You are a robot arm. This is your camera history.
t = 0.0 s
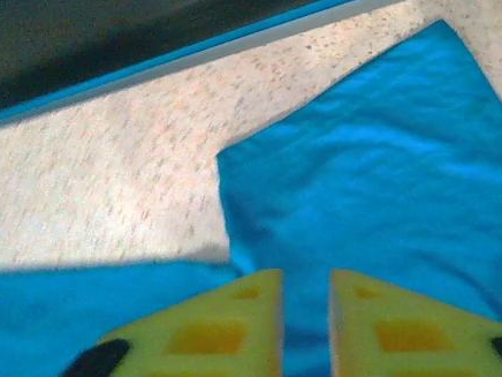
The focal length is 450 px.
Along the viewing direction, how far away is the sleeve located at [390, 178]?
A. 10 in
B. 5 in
A

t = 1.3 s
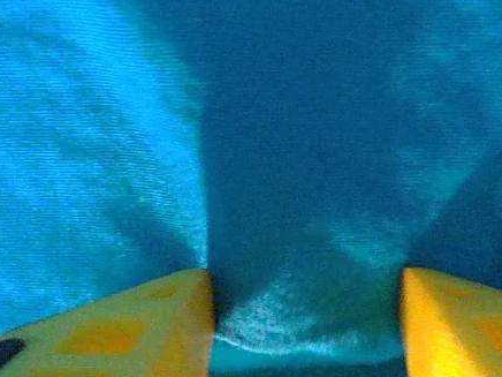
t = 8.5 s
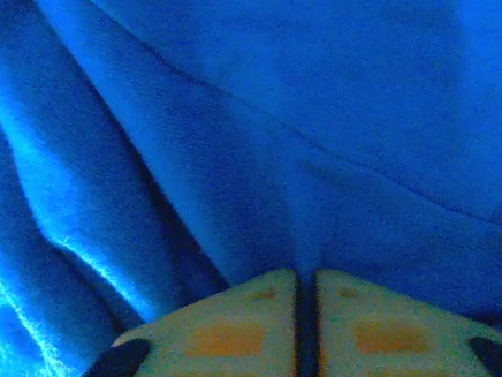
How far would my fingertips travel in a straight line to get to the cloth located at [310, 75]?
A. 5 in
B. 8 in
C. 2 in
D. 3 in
C

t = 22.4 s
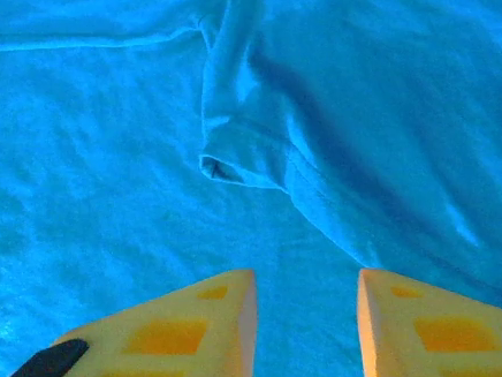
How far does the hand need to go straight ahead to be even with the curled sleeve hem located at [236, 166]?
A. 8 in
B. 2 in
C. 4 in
C

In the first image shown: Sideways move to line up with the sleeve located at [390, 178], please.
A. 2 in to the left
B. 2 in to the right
B

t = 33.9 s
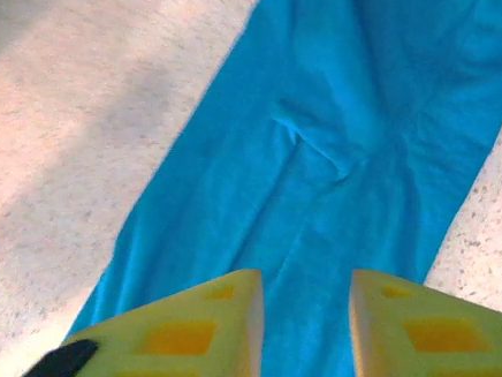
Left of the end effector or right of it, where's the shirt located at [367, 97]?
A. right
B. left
A

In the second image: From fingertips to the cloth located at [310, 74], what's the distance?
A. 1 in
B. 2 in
B

